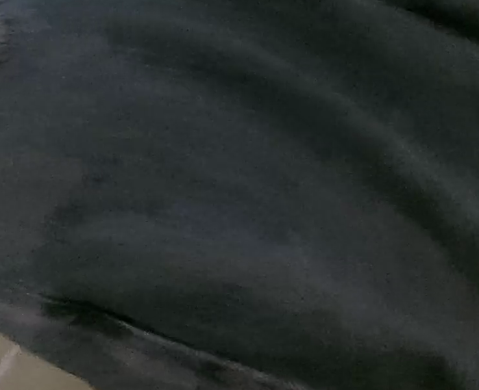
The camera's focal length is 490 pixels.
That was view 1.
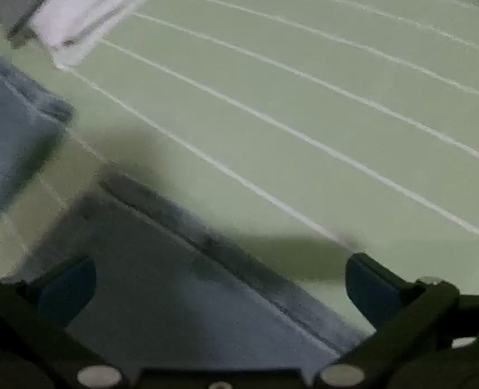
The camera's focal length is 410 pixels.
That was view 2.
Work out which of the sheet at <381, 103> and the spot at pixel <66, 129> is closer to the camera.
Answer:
the sheet at <381, 103>
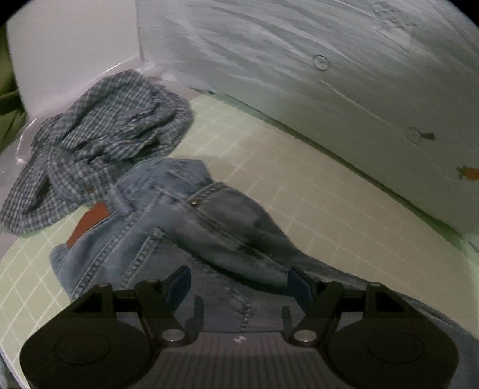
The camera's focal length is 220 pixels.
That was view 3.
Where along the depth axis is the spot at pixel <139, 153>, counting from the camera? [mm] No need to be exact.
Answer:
325 millimeters
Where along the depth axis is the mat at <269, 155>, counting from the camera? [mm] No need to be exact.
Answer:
387 millimeters
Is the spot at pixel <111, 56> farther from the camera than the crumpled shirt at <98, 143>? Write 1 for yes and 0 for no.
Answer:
1
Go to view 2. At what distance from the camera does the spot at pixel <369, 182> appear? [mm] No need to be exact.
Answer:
186 millimeters
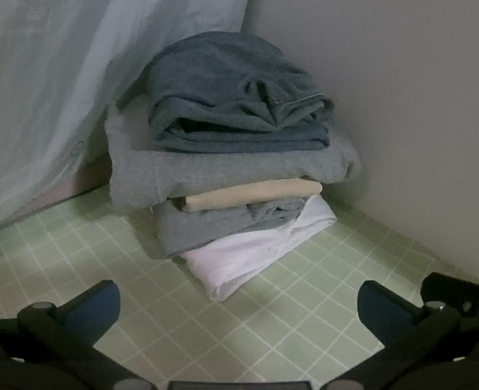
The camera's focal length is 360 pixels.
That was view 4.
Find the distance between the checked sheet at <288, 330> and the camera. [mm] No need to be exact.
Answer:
399 millimeters
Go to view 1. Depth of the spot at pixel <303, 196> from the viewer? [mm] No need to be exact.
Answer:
134 millimeters
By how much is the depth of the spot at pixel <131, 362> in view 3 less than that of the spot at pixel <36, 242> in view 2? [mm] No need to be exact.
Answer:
187 millimeters
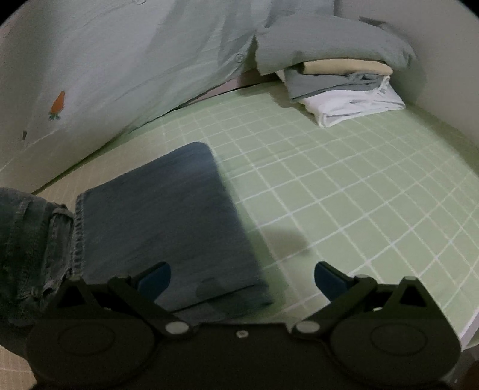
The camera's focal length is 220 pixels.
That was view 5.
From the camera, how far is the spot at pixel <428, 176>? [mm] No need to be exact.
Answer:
243 millimeters
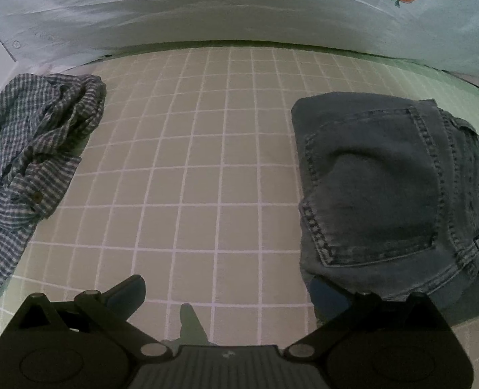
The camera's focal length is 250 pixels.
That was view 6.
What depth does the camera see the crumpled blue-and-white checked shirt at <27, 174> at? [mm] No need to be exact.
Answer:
217 millimeters
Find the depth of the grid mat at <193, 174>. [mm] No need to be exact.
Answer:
256 millimeters
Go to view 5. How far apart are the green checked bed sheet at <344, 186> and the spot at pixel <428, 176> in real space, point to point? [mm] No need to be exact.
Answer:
146 millimeters
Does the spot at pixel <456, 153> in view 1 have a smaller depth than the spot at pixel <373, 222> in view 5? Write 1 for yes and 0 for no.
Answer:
1
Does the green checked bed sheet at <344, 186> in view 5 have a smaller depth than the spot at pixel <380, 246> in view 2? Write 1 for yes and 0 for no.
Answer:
0
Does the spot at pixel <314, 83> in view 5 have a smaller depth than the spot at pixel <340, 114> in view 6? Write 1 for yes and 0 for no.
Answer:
0
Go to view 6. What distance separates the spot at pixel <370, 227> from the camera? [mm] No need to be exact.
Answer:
168 millimeters
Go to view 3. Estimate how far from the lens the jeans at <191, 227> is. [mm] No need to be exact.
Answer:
200 millimeters
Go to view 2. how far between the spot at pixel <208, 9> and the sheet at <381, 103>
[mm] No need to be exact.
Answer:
162 millimeters
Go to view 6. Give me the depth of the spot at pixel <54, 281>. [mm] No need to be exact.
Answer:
192 millimeters
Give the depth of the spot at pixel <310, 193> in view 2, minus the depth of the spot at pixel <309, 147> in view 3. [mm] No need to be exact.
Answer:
-229 millimeters
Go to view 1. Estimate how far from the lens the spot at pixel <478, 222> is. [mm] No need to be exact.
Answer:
141 millimeters
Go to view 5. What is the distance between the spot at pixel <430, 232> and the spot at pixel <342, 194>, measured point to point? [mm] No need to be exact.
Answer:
122 millimeters
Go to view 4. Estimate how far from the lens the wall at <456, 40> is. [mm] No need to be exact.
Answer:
404 millimeters
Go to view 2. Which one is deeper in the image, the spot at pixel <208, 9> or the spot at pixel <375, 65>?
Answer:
the spot at pixel <208, 9>
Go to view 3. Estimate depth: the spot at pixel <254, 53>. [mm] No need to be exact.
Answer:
338 millimeters
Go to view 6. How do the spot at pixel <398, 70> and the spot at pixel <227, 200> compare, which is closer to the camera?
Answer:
the spot at pixel <227, 200>
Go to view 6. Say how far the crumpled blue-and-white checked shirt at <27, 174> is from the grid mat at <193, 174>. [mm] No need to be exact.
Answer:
217 millimeters
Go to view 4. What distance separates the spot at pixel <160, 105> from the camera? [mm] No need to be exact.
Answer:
445 millimeters
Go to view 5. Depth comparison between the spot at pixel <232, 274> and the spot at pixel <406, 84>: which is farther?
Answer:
the spot at pixel <406, 84>
